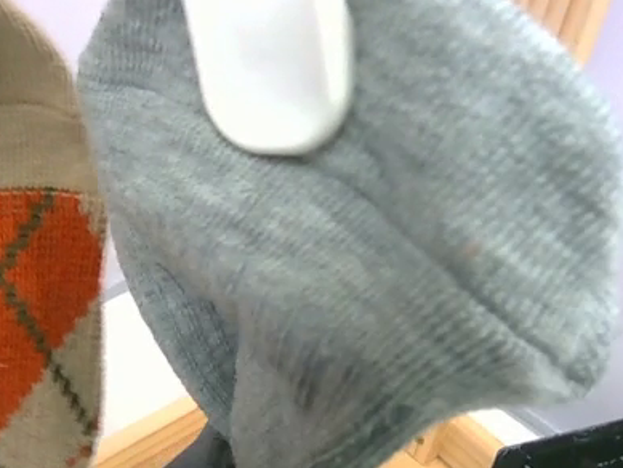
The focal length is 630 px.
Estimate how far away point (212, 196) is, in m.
0.074
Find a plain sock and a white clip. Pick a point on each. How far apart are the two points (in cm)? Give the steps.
Plain sock: at (380, 257), depth ≈ 6.6 cm
White clip: at (260, 32), depth ≈ 6.6 cm
Offset across the image ≈ 2.7 cm
Depth offset = 6.6 − 6.6 = 0.0 cm
Straight-line distance = √(offset across the image² + depth offset²) = √(2.7² + 0.0²) = 2.7 cm
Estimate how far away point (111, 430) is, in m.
0.528
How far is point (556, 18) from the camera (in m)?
0.272
